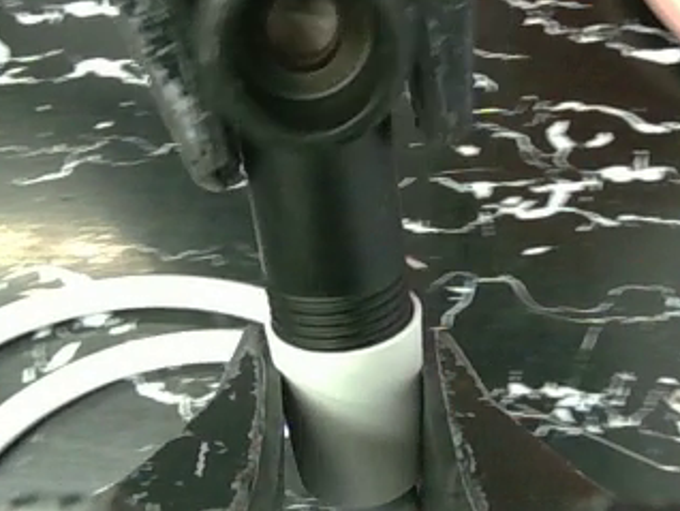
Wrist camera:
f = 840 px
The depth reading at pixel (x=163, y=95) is 9.7 cm.
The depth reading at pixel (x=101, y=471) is 36.0 cm.
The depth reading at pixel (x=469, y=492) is 7.9 cm.
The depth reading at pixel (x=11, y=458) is 36.0 cm.
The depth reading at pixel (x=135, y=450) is 36.3 cm.
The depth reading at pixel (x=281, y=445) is 9.4 cm.
